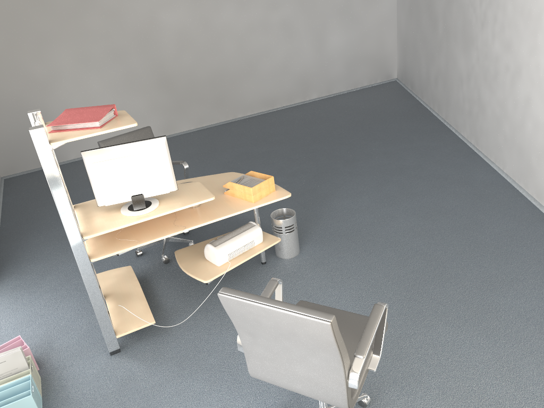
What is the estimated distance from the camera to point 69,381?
9.75 ft

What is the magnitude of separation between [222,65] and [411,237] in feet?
15.4

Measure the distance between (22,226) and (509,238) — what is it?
4.84m

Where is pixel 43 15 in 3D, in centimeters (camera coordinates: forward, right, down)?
(617, -299, -247)

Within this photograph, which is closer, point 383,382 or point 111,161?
point 383,382

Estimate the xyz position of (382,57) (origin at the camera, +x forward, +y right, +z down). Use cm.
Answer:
(878, 206, -274)

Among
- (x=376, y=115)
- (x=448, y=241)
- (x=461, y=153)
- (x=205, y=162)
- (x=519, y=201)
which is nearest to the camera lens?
(x=448, y=241)

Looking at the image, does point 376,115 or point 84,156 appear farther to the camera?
point 376,115

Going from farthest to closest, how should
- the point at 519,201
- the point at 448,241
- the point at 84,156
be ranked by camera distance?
the point at 519,201, the point at 448,241, the point at 84,156

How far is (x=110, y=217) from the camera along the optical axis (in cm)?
297

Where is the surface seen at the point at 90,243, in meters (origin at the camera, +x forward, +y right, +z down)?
(3.03, -1.17, 0.25)

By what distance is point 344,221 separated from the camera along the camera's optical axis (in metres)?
4.37

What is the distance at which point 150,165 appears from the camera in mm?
2957

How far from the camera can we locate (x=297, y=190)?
5.11 metres

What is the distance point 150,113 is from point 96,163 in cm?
458

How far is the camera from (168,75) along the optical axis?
7153 millimetres

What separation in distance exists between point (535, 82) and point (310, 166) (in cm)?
250

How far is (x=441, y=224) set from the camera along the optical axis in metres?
4.12

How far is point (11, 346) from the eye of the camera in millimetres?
3066

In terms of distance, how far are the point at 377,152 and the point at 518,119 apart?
1.74 meters

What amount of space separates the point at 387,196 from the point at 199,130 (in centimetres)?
385

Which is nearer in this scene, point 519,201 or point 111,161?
point 111,161

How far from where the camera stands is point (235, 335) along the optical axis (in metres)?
3.16
